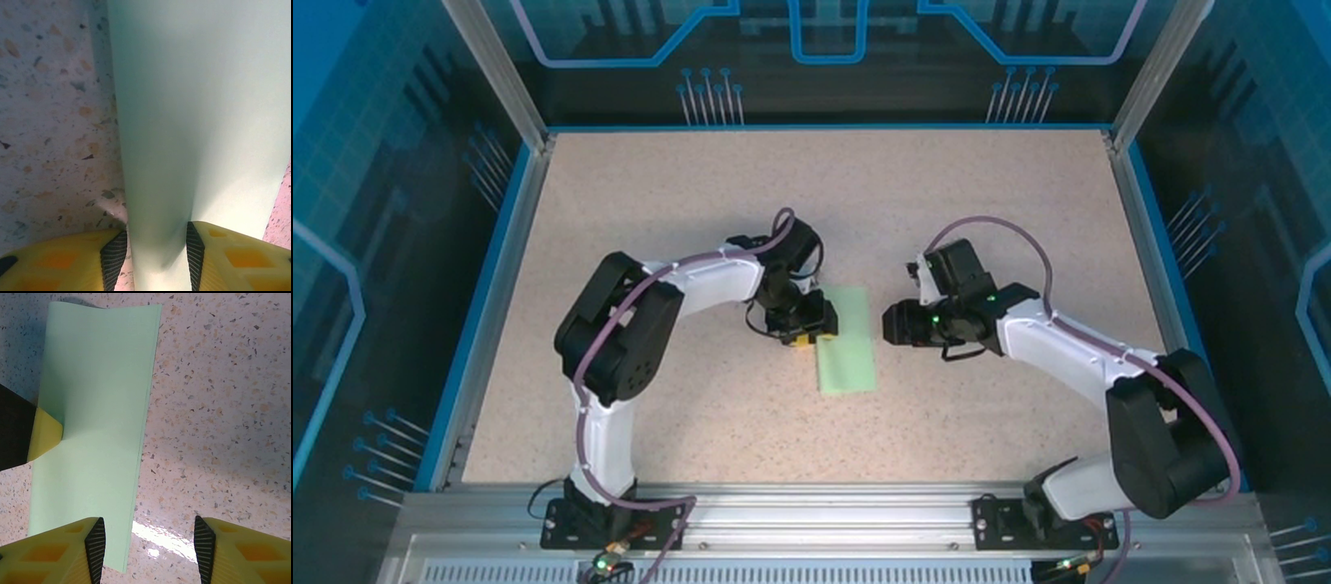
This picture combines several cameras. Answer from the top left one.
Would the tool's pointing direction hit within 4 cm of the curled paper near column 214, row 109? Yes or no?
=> no
